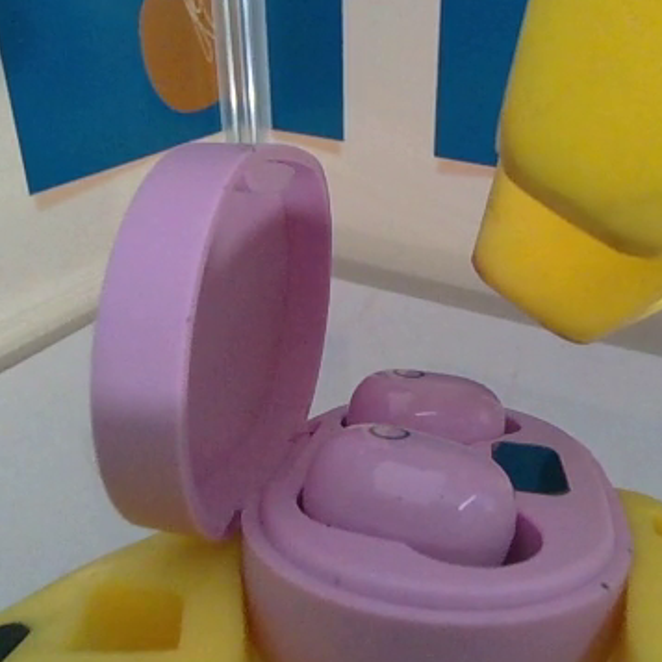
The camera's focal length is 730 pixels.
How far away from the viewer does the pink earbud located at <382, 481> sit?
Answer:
64 millimetres
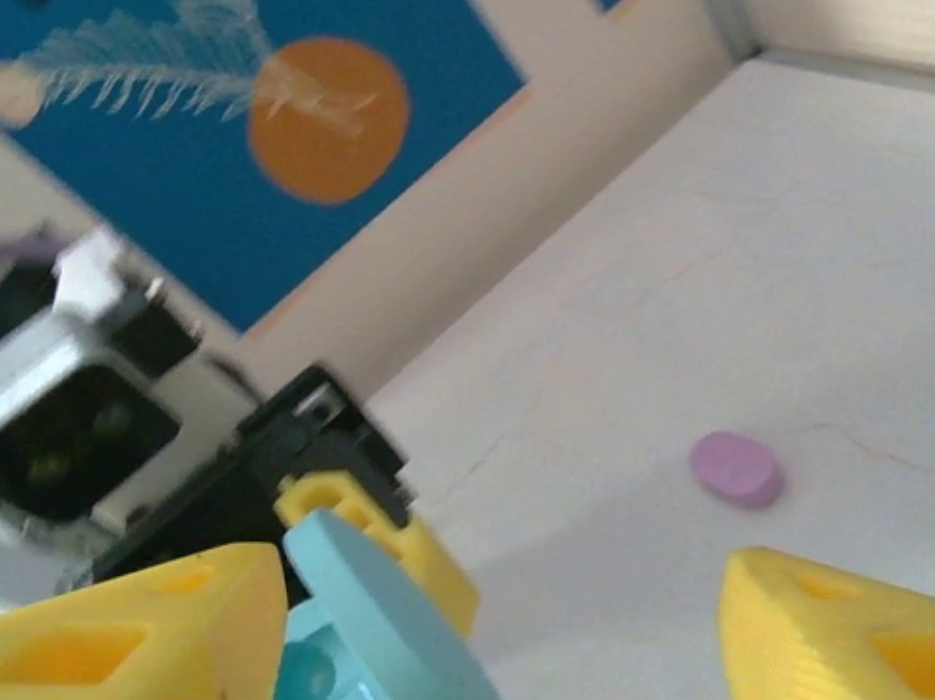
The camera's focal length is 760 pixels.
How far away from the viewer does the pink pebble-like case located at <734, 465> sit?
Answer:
490 millimetres
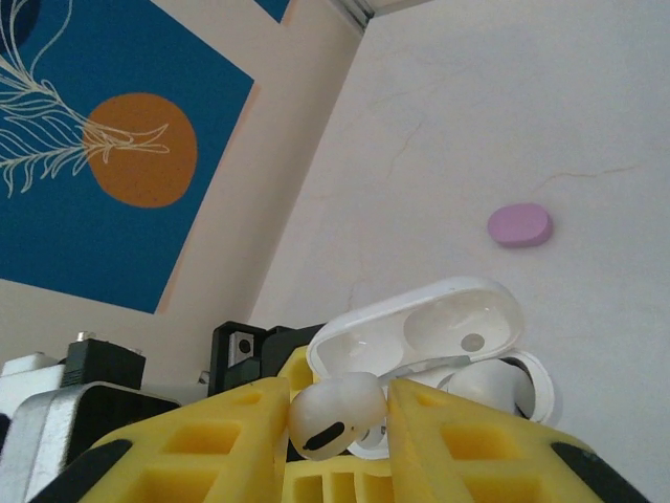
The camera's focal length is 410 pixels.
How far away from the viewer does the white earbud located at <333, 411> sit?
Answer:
85 millimetres
